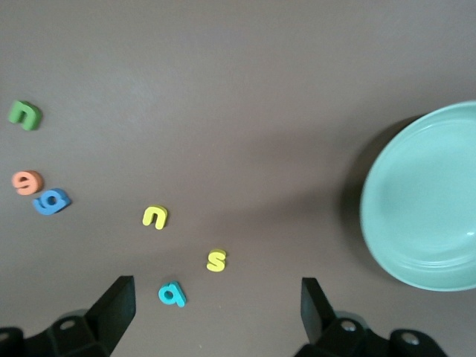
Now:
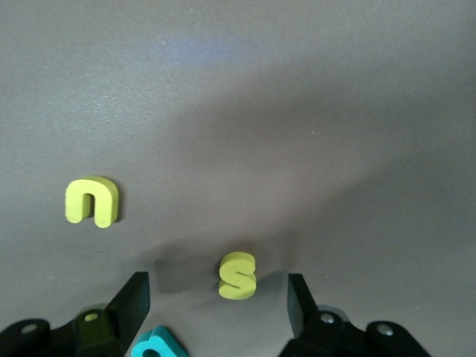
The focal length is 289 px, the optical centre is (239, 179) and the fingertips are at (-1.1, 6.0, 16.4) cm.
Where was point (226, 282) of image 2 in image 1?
[211, 262]
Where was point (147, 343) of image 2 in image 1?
[167, 288]
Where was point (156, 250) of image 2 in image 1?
[179, 242]
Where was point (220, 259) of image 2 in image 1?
[209, 251]
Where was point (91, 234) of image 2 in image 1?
[152, 231]
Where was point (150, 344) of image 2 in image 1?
[169, 288]
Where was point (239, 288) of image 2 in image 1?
[216, 266]
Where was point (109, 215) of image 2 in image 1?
[162, 224]
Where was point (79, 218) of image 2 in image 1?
[149, 223]
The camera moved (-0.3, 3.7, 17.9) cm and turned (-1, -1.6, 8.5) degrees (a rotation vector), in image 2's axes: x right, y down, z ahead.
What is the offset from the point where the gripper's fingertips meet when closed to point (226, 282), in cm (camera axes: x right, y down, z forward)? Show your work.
In image 1: (211, 262)
Lens distortion: small
Corrected for the turn = (211, 262) rotated by (1, 1.6, -8.5) degrees = (231, 259)
Shift in y = 259 - 282 = -23 px
Pixels from centre = 259 - 179 = 80 px
Depth = (focal length * move down - pixels from centre * move ahead) / shift = (289 * 3.7 - 80 * 17.9) / (-23) = (1069.3 - 1432) / (-23) = -362.7 / (-23) = 15.8 cm
Right of the camera = (x - centre x) * depth / focal length = (226 - 239) * 15.8 / 289 = -0.7 cm
Down from the camera = (y - centre y) * depth / focal length = (282 - 179) * 15.8 / 289 = 5.6 cm
Offset = (right, down, depth) - fingertips = (-0.7, 5.6, 15.8) - (-1.1, 6.0, 16.4) = (0.4, -0.4, -0.6) cm
Between the fingers? yes
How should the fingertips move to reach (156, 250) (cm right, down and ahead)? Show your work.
In image 1: (179, 242)
Lens distortion: small
Corrected for the turn = (179, 242) rotated by (1, 1.6, -8.5) degrees = (197, 244)
Shift in x = 197 - 156 = 41 px
Pixels from centre = 197 - 239 = -42 px
Depth = (focal length * move right - pixels from centre * move ahead) / shift = (289 * (-0.3) - (-42) * 17.9) / 41 = (-86.7 - (-751.8)) / 41 = 665.1 / 41 = 16.2 cm
Right of the camera = (x - centre x) * depth / focal length = (156 - 239) * 16.2 / 289 = -4.7 cm
Down from the camera = (y - centre y) * depth / focal length = (250 - 179) * 16.2 / 289 = 4.0 cm
Offset = (right, down, depth) - fingertips = (-4.7, 4.0, 16.2) - (-1.1, 6.0, 16.4) = (-3.6, -2.0, -0.2) cm
Between the fingers? no
